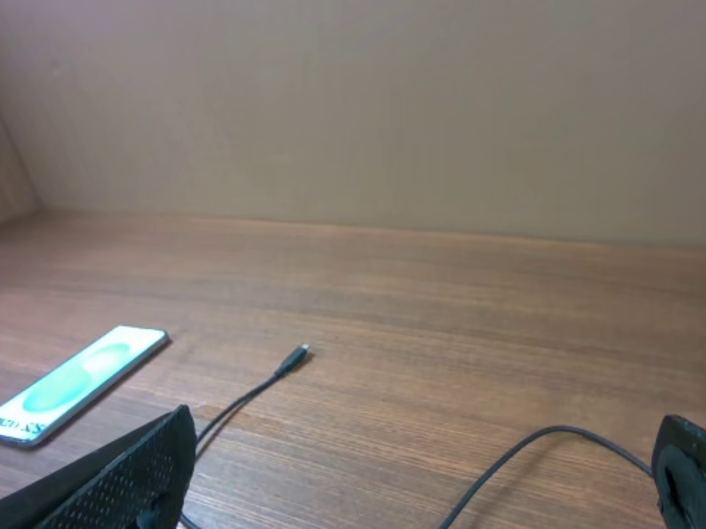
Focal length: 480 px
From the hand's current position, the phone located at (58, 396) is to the left.
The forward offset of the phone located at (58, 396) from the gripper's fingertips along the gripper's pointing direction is 0.241 m.
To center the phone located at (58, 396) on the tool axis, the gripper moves 0.310 m to the left and 0.195 m down.
